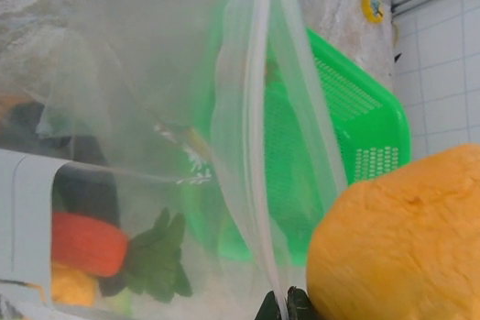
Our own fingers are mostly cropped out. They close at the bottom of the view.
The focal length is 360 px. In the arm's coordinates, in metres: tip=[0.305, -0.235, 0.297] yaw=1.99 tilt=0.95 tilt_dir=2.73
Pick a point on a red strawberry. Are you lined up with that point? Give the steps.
Red strawberry: at (88, 243)
Where the gripper would land, going straight down: (286, 308)
Gap right in the image ≈ 0.027 m (measured in the arm's xy plane; from this camera angle, the point appears left of the landing spot)
Gap up in the image ≈ 0.007 m
Image right, in the arm's axes = (cos(yaw), sin(yaw)) = (cos(1.99), sin(1.99)) = (-0.407, 0.913)
Image up, in the arm's axes = (-sin(yaw), cos(yaw)) = (-0.913, -0.407)
Move = gap right × image right + gap up × image up = 0.027 × (-0.407, 0.913) + 0.007 × (-0.913, -0.407) = (-0.017, 0.022) m
New position = tip + move = (0.305, -0.235) + (-0.017, 0.022) = (0.288, -0.213) m
Distance to move = √((-0.017)² + 0.022²) = 0.028 m
Lined up (within 0.02 m)? 0.028 ≥ 0.02, so no
